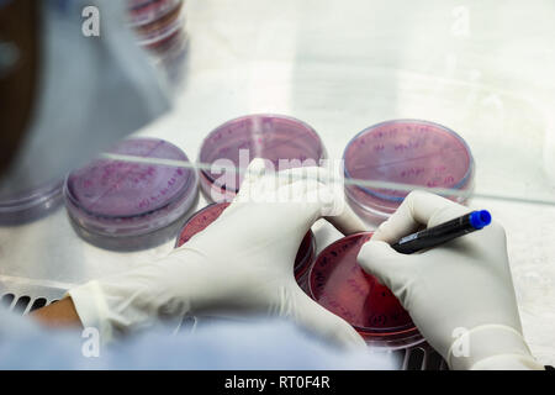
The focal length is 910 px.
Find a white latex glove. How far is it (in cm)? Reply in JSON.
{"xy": [232, 263], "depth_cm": 59.4}
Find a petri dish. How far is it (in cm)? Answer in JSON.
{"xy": [215, 214], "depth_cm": 65.7}
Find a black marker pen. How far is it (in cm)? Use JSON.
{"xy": [443, 232], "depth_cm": 56.3}
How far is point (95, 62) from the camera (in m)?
0.437
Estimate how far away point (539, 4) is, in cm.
80.0
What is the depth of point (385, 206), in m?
0.650
